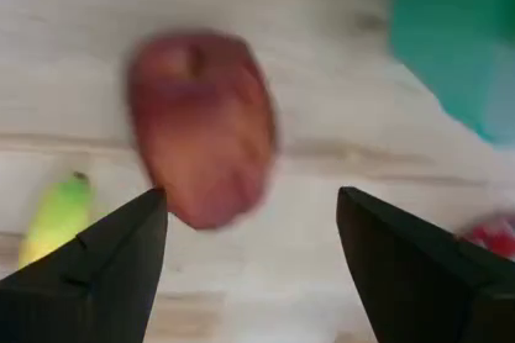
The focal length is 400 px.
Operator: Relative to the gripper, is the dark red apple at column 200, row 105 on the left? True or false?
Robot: true
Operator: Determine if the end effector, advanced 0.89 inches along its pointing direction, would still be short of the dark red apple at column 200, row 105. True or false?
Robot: true
